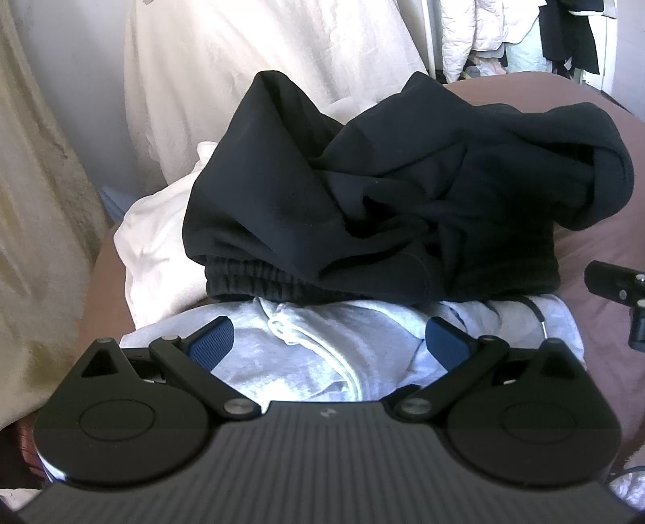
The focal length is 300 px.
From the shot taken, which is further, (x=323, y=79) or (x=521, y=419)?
(x=323, y=79)

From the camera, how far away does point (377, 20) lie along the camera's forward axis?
636mm

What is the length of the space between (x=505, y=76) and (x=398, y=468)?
3.107ft

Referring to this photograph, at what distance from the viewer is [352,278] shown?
179 mm

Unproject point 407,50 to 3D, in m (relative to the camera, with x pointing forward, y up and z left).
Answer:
(0.729, 0.648, -0.244)

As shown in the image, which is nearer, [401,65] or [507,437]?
[507,437]

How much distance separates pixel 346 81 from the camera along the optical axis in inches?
28.96

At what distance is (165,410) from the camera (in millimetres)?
55

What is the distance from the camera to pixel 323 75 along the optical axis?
0.706 metres

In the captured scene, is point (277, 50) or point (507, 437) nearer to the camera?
point (507, 437)

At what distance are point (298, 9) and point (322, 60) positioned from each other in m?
0.168

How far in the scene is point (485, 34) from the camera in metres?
0.850

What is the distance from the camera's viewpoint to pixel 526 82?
58.0cm

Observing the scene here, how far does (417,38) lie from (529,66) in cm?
60.1

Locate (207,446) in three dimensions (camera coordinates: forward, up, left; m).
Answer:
(0.050, -0.038, 0.025)

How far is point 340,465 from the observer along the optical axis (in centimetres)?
4.9

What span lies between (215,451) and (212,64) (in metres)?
0.750
